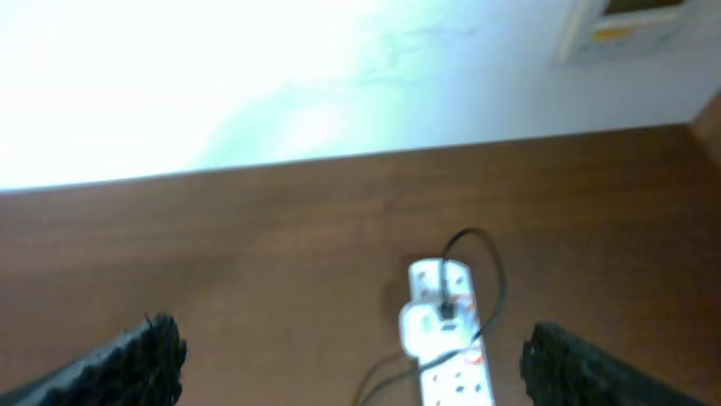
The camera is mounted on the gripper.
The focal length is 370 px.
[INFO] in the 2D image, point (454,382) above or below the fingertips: below
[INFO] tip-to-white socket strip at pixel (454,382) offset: right: 0.094 metres, down: 0.237 metres, forward: 0.179 metres
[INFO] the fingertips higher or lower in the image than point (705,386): higher
